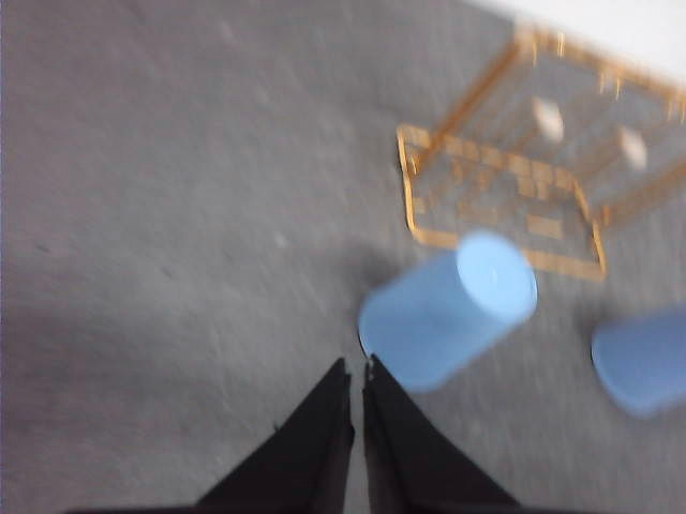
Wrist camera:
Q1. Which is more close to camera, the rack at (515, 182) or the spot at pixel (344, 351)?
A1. The spot at pixel (344, 351).

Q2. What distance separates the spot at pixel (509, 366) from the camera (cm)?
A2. 40.4 centimeters.

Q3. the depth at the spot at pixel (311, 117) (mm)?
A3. 451 millimeters.

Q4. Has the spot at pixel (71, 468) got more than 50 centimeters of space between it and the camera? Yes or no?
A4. No.

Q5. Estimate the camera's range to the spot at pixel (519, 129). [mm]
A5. 585 millimeters.

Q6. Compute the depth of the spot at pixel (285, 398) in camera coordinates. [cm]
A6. 31.4 centimeters.

